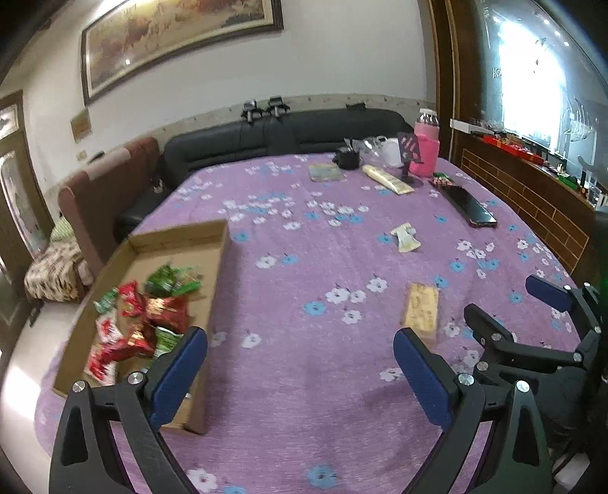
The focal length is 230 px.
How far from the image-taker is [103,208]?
3.183ft

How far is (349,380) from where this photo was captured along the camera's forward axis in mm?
182

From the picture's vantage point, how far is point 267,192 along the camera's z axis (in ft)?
1.672

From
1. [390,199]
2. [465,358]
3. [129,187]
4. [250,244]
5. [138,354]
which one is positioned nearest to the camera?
[465,358]

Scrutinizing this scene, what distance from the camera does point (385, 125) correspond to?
1343mm

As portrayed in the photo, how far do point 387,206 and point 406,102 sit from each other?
1.652 metres

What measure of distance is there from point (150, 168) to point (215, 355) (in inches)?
70.11

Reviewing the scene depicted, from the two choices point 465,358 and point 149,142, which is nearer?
point 465,358

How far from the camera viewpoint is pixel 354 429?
0.146 meters

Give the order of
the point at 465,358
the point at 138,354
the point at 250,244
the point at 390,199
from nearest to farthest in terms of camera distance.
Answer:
the point at 465,358 → the point at 138,354 → the point at 250,244 → the point at 390,199

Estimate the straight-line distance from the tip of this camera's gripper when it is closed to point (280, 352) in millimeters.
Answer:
97

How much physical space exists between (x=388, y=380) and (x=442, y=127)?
5.939 feet

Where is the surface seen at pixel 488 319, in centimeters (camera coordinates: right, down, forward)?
(12.5, 3.8, 11.4)

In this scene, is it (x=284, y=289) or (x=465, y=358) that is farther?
(x=284, y=289)

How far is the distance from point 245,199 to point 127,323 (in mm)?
348

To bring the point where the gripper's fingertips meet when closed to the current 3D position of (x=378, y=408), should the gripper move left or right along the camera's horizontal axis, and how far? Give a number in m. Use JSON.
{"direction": "right", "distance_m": 0.064}

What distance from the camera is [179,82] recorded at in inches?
47.62

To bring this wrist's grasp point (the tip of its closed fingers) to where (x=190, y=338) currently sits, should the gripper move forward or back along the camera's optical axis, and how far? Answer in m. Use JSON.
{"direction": "back", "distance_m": 0.034}

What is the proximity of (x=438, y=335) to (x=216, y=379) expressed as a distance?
22.4cm

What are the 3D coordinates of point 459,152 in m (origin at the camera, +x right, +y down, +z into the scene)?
(1.028, -0.711, 1.134)

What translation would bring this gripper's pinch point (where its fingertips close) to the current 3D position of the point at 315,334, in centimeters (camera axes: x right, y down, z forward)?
(1.4, 3.7, 9.4)

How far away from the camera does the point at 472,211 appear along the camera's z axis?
36.7 centimetres

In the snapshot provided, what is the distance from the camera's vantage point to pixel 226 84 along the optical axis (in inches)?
50.76

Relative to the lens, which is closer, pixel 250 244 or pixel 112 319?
pixel 112 319

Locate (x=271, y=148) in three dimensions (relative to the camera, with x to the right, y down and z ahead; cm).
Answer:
(-19.0, -74.0, 138.0)

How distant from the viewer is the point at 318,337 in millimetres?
221

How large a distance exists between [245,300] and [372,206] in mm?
290
